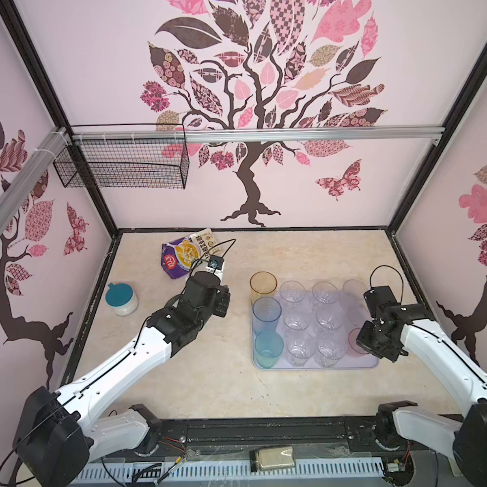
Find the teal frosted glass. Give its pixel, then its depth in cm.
(268, 345), 88.8 cm
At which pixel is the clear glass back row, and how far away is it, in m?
(330, 318), 0.902 m
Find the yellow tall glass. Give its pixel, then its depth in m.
(264, 284), 0.905 m
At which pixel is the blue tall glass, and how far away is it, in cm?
(265, 317), 81.8 cm
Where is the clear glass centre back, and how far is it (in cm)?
(331, 350), 89.3 cm
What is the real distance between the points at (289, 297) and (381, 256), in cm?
43.0
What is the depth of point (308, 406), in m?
0.81
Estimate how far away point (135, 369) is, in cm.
48.0
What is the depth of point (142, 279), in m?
1.09
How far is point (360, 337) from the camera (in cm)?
76.3
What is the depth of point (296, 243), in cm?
119.5
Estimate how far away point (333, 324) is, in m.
0.94
